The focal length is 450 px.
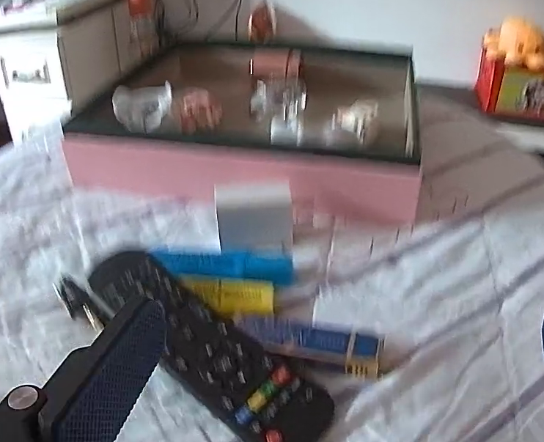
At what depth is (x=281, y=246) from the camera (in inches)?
11.61

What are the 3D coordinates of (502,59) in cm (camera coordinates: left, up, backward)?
(-61.2, 43.1, -104.6)

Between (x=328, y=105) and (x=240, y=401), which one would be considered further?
(x=328, y=105)

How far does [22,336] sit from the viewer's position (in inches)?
9.14

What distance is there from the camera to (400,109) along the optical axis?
0.447m

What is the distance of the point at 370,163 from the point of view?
0.282 meters

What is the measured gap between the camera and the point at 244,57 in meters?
0.491

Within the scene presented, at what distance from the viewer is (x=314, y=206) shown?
311 mm

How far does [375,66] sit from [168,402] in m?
0.397

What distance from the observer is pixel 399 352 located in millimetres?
220

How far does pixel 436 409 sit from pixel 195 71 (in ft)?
1.472

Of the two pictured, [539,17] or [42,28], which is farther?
[539,17]

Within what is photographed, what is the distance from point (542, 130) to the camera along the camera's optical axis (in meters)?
1.059

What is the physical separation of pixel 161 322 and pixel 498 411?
0.543 ft

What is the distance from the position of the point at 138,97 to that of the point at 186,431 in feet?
0.914

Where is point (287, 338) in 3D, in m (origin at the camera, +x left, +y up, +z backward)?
(-0.007, -0.059, -0.222)

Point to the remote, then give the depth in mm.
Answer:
(213, 350), 209 mm

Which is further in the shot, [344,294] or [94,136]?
[94,136]
